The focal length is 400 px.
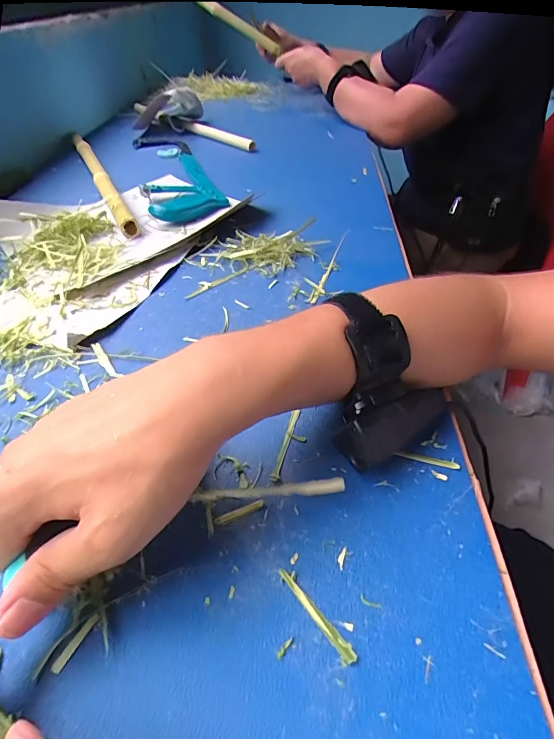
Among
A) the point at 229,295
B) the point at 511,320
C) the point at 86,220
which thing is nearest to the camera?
the point at 511,320

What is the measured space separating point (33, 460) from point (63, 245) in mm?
364

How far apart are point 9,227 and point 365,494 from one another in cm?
50.2

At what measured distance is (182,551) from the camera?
0.737ft

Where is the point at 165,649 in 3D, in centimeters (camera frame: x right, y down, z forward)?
(-5.3, 13.4, 19.4)

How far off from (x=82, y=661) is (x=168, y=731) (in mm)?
51

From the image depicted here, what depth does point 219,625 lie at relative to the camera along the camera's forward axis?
0.659 feet

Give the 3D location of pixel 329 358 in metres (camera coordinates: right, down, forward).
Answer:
(0.029, -0.006, 0.221)

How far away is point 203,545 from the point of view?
228 millimetres

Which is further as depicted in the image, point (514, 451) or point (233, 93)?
point (514, 451)

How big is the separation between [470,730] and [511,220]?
1169 mm

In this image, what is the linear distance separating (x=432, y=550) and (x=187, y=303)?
0.985ft

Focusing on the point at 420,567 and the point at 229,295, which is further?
the point at 229,295

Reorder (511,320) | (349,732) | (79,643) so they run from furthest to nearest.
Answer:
1. (511,320)
2. (79,643)
3. (349,732)

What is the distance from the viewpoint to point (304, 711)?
17.6 cm

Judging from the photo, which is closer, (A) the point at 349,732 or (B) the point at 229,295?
(A) the point at 349,732

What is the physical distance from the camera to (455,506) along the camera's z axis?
0.241 meters

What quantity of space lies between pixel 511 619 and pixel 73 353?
14.00 inches

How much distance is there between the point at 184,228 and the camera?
1.646ft

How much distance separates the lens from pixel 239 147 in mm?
742

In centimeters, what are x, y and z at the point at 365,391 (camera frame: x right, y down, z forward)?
(5.4, 1.3, 24.5)

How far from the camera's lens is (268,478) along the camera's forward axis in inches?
10.10

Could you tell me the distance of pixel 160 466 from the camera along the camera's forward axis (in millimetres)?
179
